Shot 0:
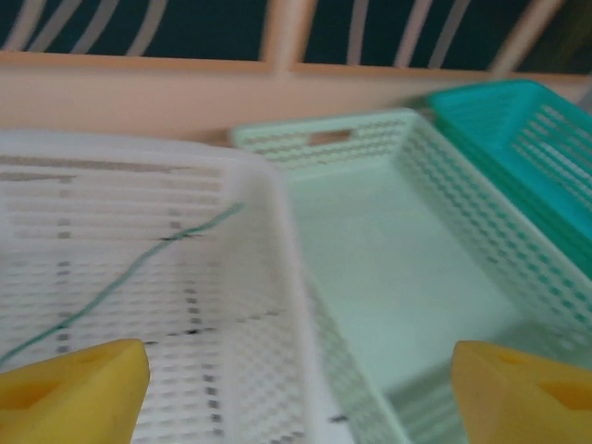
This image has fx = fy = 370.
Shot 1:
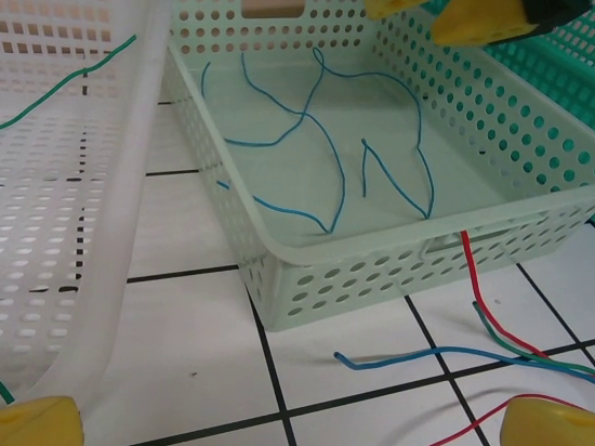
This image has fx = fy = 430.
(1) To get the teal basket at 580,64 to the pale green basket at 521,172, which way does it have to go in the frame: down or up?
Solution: down
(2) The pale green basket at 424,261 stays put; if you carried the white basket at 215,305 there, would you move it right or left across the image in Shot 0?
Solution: right
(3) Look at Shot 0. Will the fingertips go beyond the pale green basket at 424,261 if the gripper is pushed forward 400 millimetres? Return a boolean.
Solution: True
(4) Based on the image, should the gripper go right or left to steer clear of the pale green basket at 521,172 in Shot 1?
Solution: left
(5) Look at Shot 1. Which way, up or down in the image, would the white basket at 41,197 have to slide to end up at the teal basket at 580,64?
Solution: up
